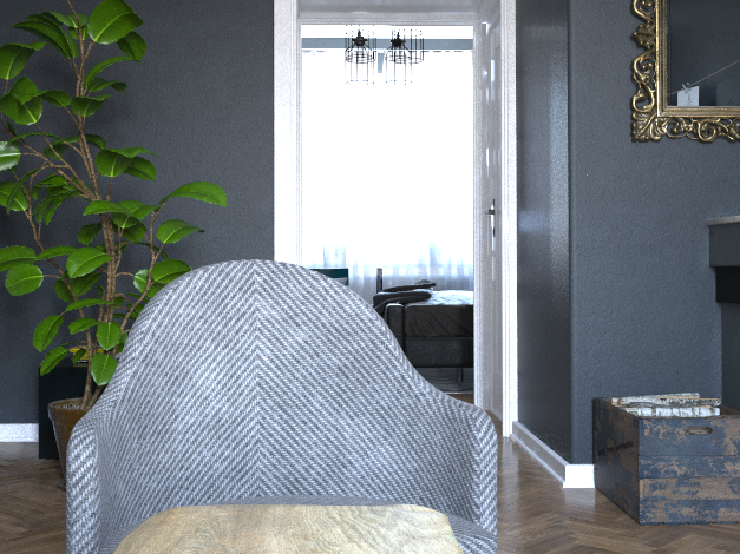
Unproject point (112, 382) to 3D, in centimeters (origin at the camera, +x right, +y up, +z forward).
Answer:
(-40, -16, 163)

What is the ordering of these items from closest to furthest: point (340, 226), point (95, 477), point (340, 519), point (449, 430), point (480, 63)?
point (340, 519), point (95, 477), point (449, 430), point (480, 63), point (340, 226)

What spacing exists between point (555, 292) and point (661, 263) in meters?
0.44

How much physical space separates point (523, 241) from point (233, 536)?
388 centimetres

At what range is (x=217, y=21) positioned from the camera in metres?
4.90

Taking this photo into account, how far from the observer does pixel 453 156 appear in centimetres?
946

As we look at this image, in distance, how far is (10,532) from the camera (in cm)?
318

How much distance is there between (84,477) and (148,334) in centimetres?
31

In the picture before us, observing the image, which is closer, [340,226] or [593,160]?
[593,160]

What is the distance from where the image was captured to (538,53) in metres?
4.37

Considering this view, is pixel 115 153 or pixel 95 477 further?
pixel 115 153

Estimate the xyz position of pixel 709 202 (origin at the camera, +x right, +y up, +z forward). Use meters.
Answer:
(1.25, 0.28, 3.84)

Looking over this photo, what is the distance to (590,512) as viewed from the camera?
135 inches

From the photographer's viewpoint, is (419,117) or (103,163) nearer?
(103,163)

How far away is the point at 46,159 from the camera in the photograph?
383cm

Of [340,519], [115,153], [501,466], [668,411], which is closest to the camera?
[340,519]

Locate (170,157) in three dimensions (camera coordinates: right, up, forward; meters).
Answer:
(-0.94, 0.56, 4.90)

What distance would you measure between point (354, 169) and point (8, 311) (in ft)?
16.2

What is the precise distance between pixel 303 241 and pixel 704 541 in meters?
6.66

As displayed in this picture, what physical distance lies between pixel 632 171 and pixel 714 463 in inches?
44.5

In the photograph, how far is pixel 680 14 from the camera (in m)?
3.81

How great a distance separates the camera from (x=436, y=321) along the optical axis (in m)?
6.79

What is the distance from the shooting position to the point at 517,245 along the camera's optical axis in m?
4.90
